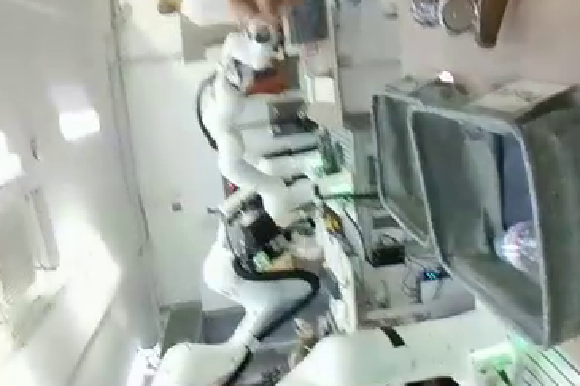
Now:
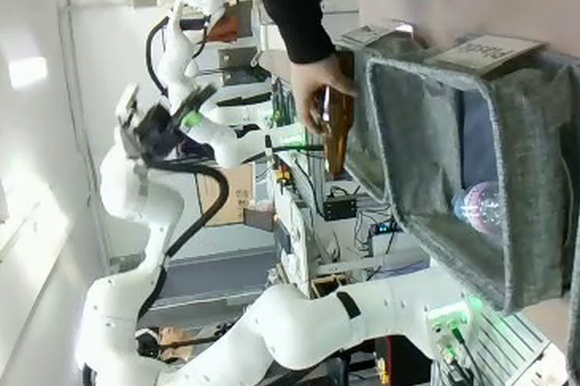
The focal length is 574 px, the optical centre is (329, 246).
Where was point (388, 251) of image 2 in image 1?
[436, 297]
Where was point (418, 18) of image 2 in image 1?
[458, 67]
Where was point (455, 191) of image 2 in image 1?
[496, 232]
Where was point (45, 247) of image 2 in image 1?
[96, 294]
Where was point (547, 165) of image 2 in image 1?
out of view
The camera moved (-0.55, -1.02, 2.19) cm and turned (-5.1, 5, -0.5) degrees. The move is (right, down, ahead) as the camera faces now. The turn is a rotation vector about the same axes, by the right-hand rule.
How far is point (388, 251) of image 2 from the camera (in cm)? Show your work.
Same point in image 1: (436, 297)
Lens distortion: small
Without the rotation = (436, 297) rotated by (5.1, -5, 0.5) degrees = (384, 246)
Parallax in y = 246 - 251 = -5 px, too small to triangulate
Depth by eye ≈ 253.5 cm
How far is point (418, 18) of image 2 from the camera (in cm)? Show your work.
Same point in image 1: (458, 67)
Lens distortion: too large to triangulate
Depth by eye ≈ 77.6 cm
